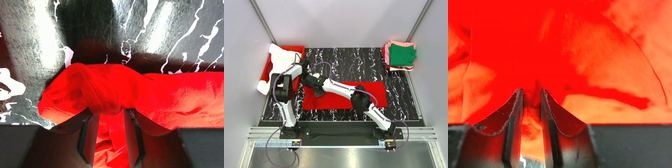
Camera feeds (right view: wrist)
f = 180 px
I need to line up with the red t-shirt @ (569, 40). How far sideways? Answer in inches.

right: 1.2

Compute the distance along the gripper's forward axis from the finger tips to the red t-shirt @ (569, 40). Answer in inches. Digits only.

1.3

